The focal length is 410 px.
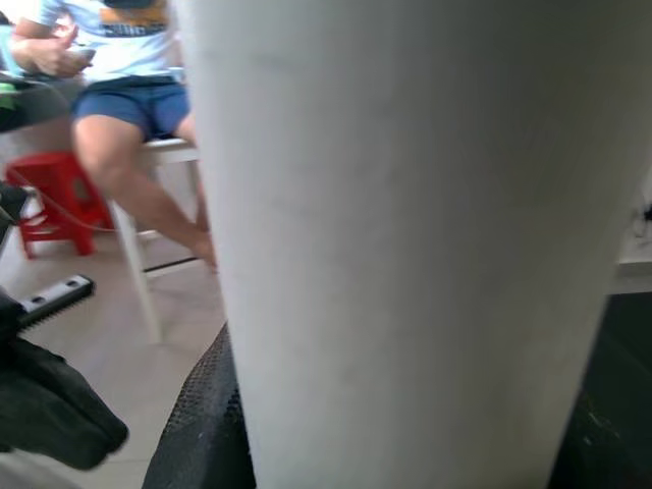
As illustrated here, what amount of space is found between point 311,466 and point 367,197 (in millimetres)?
42

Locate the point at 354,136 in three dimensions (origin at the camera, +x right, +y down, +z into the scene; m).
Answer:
(0.003, -0.011, 0.045)

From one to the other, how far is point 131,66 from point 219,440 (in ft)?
3.927

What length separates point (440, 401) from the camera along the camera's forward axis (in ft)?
0.188

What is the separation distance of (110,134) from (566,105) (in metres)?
1.083

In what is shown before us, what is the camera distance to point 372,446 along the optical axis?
61 millimetres

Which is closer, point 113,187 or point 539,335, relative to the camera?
point 539,335

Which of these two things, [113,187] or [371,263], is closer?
[371,263]

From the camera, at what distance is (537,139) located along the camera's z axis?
4.4 centimetres

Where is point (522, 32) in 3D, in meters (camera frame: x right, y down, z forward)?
(0.019, -0.020, 0.040)

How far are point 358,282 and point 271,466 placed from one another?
1.30 inches

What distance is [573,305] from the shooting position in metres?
0.055

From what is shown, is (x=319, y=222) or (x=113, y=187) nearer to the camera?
(x=319, y=222)

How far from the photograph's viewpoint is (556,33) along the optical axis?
4.0 cm

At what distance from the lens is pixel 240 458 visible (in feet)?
0.198

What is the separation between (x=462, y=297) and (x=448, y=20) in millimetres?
31

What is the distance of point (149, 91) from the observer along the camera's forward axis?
1.040 m

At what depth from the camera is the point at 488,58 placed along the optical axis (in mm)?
41

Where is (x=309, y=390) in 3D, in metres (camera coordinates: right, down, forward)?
(-0.002, 0.022, 0.059)

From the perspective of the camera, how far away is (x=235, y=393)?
6.4 cm

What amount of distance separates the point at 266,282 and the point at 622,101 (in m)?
0.046
